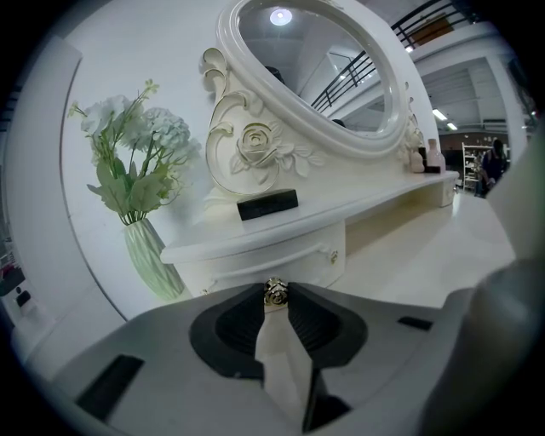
So how far away from us is the point at 357,207 in this picture?
Answer: 4.2 inches.
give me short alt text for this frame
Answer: Gripper at an ornate white vanity drawer
which one closer to camera, the point at 376,119 or the gold drawer knob near 275,290?
Answer: The gold drawer knob near 275,290.
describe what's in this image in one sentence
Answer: A fisheye wrist view of a gripper in front of a white vanity with carved roses, an oval mirror and a small black box on top, next to pale flowers in a light green vase.
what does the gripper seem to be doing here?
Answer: Gripping or reaching for a drawer knob, likely to open or close the drawer
Quick one: depth of the point at 242,187?
Answer: 8.2 inches.
